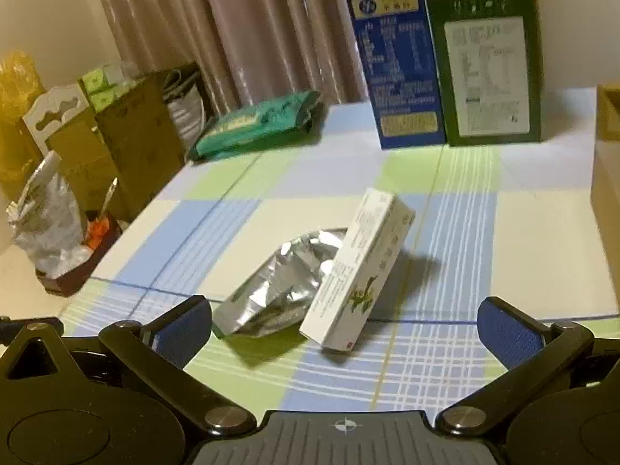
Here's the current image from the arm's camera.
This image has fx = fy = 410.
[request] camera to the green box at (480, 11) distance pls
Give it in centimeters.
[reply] Somewhere near 40.3 centimeters.
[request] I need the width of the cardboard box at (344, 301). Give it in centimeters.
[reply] About 4.4 centimeters, judging by the image.
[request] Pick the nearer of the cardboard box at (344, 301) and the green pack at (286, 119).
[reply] I'd say the cardboard box.
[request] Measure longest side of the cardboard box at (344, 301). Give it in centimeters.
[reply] 12.4 centimeters or so.
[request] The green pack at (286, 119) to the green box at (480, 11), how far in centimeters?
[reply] 33.2 centimeters
